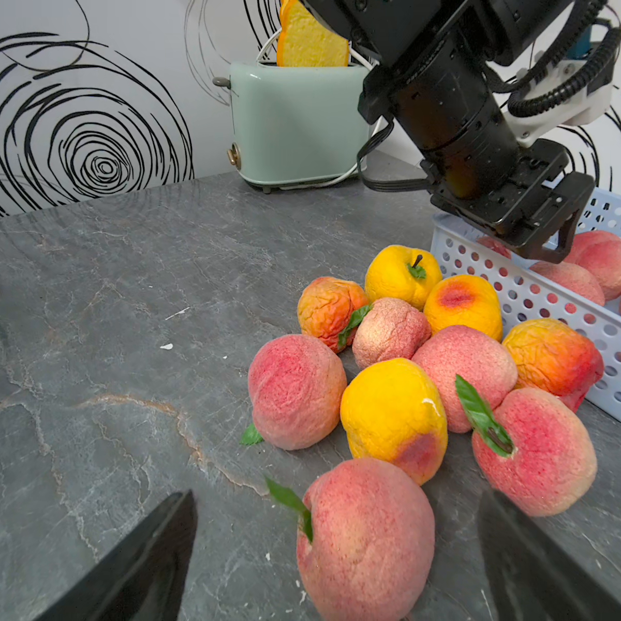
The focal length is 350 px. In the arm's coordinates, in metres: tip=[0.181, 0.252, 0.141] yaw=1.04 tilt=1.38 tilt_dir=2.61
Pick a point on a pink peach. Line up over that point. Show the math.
Pink peach: pixel (367, 537)
Spot straight below the gripper: (334, 609)
Error right in the image ≈ 0.014 m
Error up in the image ≈ 0.020 m
Image right, in the arm's axes = (cos(yaw), sin(yaw)) = (cos(1.04), sin(1.04)) = (0.506, 0.862)
Image up, in the arm's axes = (-sin(yaw), cos(yaw)) = (-0.862, 0.506)
Move = error right × image right + error up × image up = 0.014 × (0.506, 0.862) + 0.020 × (-0.862, 0.506) = (-0.010, 0.022) m
New position = tip + move = (0.181, 0.252) + (-0.010, 0.022) = (0.171, 0.274) m
Distance to move = √((-0.010)² + 0.022²) = 0.024 m
Lined up to begin with (within 0.02 m)? 0.024 ≥ 0.02, so no
